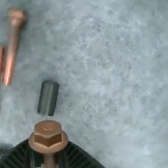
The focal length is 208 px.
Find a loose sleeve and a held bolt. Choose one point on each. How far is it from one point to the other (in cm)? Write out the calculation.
Loose sleeve: pixel (48, 98), depth ≈ 20.9 cm
Held bolt: pixel (47, 140), depth ≈ 10.6 cm
Offset in the image plane ≈ 2.6 cm
Depth offset = 20.9 - 10.6 = 10.3 cm
Total distance = √(offset in the image plane² + depth offset²) = √(2.6² + 10.3²) = 10.6 cm
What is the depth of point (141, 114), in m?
0.22
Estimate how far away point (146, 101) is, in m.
0.22
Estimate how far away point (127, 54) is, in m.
0.21
